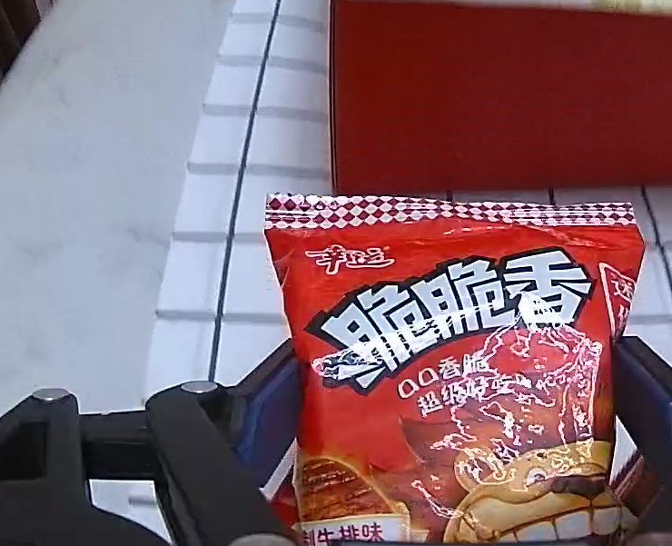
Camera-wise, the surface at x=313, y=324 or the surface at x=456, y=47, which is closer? The surface at x=313, y=324.
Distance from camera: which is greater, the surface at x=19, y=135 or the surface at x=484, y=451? The surface at x=19, y=135.
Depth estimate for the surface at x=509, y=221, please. 14.0 cm.
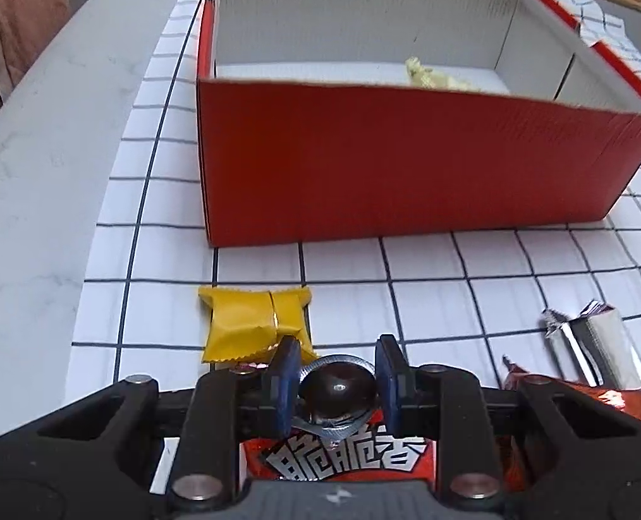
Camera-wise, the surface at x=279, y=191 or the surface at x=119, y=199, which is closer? The surface at x=279, y=191.
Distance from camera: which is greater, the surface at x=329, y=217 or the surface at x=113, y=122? The surface at x=113, y=122.
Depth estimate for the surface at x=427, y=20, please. 37.2 cm.
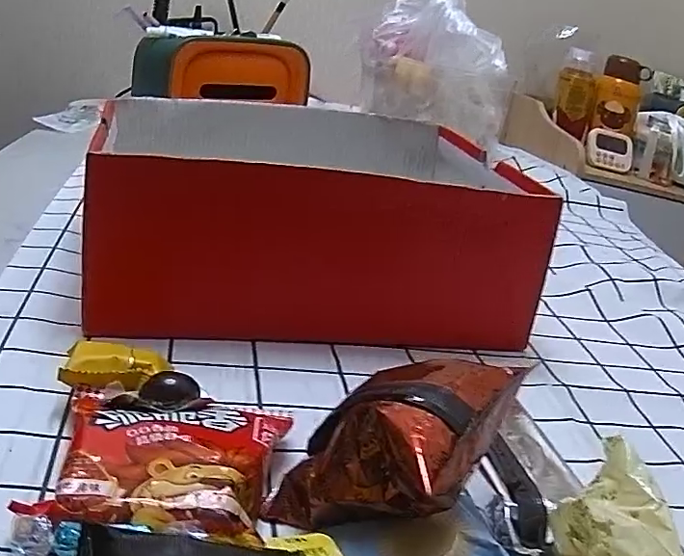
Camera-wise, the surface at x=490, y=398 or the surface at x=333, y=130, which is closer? The surface at x=490, y=398.
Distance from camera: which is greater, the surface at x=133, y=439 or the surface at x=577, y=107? The surface at x=577, y=107.
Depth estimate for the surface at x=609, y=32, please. 130.8 cm.
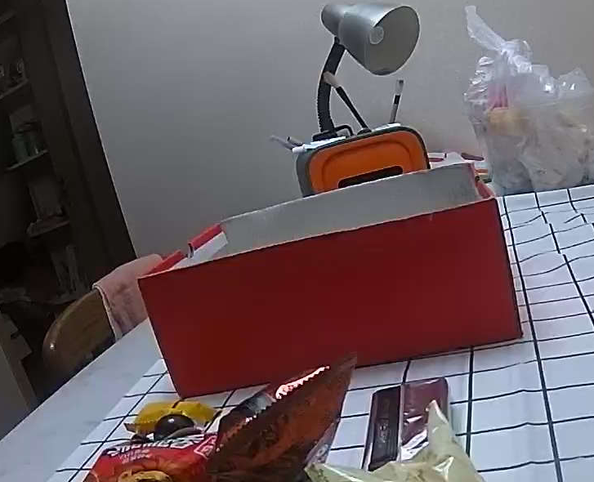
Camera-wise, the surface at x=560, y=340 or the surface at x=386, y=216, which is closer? The surface at x=560, y=340.
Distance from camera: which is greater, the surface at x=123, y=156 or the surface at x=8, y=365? The surface at x=8, y=365.
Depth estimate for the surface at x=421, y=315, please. 42.7 cm.
